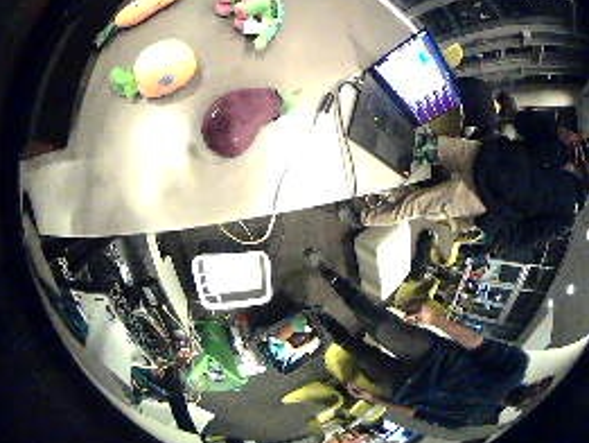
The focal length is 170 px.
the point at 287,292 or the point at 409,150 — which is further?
the point at 287,292

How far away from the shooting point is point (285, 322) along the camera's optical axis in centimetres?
85.3

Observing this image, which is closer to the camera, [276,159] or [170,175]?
[170,175]

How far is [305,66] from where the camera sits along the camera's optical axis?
0.290m

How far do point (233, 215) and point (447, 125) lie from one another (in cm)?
120.4

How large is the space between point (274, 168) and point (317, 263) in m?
1.085

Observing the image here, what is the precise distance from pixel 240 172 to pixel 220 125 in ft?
0.347

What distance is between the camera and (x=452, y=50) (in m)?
0.639

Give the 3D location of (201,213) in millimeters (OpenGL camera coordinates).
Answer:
(-166, 7, -290)

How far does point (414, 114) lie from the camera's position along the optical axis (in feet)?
1.503

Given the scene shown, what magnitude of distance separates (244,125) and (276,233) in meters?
0.961

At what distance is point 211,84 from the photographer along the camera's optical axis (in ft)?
0.756

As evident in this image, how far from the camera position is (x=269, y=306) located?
120.0 centimetres

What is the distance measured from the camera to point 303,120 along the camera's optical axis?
1.078 ft

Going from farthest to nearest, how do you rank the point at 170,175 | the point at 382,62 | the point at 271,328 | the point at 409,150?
the point at 271,328
the point at 409,150
the point at 382,62
the point at 170,175

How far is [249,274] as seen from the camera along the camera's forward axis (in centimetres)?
99.5

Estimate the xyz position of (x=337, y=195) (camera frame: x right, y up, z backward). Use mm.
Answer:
(108, 64, -416)

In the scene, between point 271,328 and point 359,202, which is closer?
point 271,328

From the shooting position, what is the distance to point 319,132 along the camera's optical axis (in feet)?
1.156

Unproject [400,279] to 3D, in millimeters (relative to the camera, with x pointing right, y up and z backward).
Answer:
(944, -586, -1378)

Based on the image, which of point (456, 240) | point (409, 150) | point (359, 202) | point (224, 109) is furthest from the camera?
point (456, 240)

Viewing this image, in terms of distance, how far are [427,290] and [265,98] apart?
9.446ft

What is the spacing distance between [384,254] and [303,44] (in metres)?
1.327
